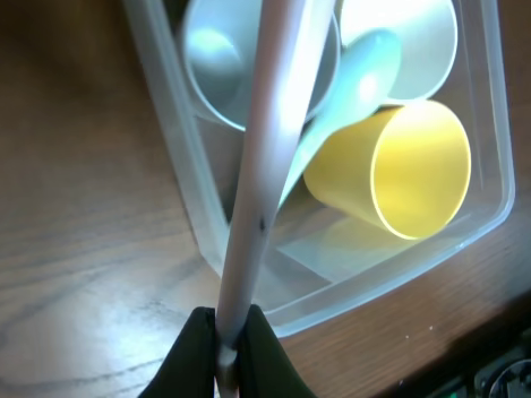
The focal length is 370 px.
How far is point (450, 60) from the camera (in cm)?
19.9
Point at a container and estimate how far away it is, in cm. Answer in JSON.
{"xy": [336, 261], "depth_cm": 22.1}
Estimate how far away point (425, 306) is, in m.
0.344
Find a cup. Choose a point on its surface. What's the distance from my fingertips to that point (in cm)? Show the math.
Where the fingertips would meet: at (214, 325), depth ~ 9.5 cm
Cup: at (390, 167), depth ~ 25.6 cm
Forward = object depth - fingertip depth = 25.6 - 9.5 = 16.1 cm
Right of the fingertips ~ 12.1 cm
Down from the fingertips ~ -5.3 cm
Total distance = sqrt(forward**2 + right**2 + down**2) = sqrt(16.1**2 + 12.1**2 + (-5.3)**2) = 20.8 cm
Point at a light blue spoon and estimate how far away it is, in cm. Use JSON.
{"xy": [369, 65], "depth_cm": 17.8}
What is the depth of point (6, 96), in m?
0.205
